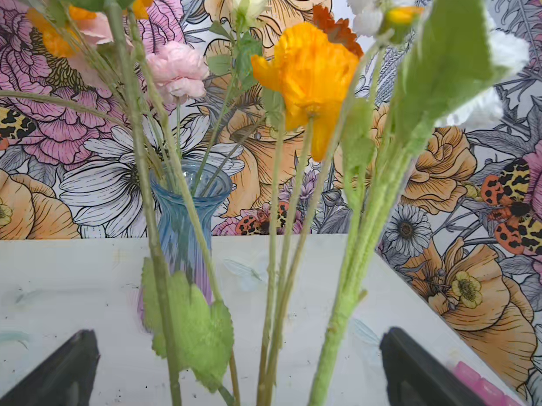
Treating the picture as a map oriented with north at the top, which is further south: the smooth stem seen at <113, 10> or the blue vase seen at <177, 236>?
the blue vase
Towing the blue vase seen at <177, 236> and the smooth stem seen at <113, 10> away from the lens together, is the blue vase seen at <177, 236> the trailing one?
no
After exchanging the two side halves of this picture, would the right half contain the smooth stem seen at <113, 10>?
yes
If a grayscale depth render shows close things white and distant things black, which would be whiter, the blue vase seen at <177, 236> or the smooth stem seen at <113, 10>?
the smooth stem
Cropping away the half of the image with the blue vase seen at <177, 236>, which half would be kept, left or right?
right
